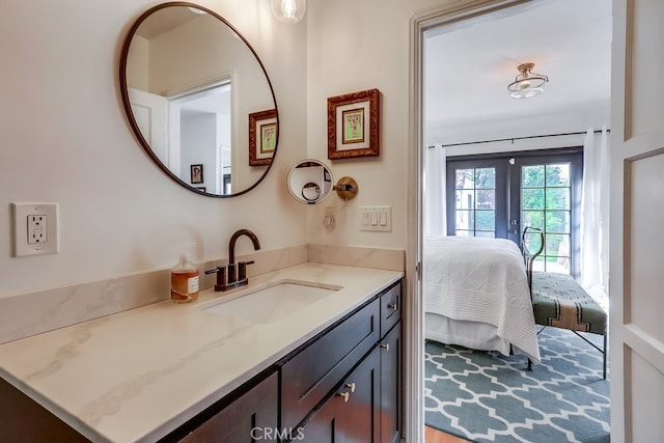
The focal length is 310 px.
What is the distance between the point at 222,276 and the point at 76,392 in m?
0.61

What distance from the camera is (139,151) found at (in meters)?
0.94

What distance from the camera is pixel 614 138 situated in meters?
0.98

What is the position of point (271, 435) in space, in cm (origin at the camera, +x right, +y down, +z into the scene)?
(-12, 42, 62)

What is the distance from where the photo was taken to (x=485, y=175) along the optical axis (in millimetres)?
4680

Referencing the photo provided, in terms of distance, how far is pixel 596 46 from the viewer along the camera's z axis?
2.33 meters

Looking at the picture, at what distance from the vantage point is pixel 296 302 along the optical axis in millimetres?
1255

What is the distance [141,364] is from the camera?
22.4 inches

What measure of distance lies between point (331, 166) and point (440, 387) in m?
1.53

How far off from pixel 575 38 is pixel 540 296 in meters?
1.87

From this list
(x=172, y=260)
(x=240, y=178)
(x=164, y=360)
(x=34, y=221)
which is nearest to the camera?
(x=164, y=360)

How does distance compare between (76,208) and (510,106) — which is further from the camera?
(510,106)

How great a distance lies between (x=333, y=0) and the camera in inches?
63.0

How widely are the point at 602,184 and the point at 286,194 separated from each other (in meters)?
4.34

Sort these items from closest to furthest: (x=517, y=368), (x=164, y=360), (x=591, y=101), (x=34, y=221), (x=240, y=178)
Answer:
(x=164, y=360)
(x=34, y=221)
(x=240, y=178)
(x=517, y=368)
(x=591, y=101)

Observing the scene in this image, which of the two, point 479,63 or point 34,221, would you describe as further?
point 479,63

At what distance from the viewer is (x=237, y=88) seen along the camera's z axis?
1.29 metres

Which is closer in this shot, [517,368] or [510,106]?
[517,368]

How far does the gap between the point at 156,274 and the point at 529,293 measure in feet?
7.69

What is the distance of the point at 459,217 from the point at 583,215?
5.02ft

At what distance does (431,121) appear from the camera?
174 inches

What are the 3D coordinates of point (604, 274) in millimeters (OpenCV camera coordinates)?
(3435, 667, 3941)

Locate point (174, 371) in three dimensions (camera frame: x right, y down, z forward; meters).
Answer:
(-0.27, 0.26, 0.54)
